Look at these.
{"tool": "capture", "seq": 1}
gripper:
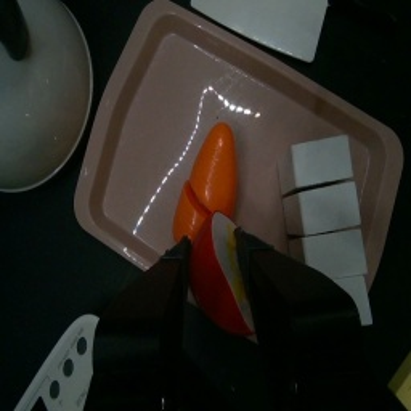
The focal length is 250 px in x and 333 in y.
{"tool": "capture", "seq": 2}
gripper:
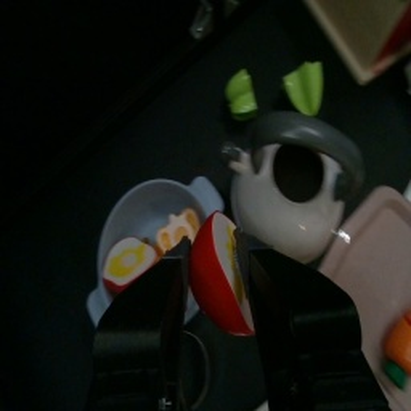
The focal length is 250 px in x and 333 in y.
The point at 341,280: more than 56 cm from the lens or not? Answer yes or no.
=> No
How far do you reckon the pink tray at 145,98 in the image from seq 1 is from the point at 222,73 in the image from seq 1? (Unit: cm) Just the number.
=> 7.0
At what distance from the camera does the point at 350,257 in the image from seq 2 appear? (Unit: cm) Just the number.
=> 30.0
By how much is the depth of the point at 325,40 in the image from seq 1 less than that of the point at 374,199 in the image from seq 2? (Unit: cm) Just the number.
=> 8.4
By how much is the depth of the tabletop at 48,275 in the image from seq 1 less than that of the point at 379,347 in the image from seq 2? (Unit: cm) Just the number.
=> 5.8
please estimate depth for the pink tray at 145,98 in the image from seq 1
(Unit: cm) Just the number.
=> 22.3
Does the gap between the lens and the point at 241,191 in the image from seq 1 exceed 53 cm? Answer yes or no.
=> No
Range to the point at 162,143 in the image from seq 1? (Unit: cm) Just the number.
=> 22.0
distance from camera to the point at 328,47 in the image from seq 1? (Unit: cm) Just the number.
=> 22.1
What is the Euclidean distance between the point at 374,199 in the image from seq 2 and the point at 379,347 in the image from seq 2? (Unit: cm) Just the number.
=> 12.8
